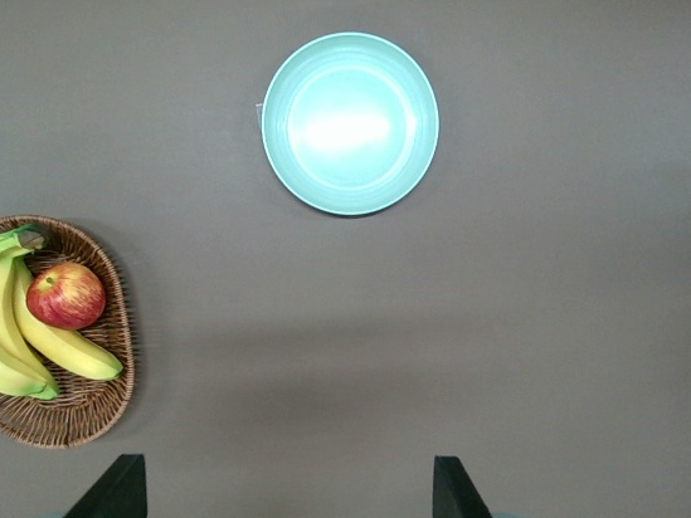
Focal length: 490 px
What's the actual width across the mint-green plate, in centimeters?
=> 19.8cm
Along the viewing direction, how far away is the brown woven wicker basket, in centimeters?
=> 59.1cm
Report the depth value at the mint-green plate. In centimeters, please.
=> 55.4cm
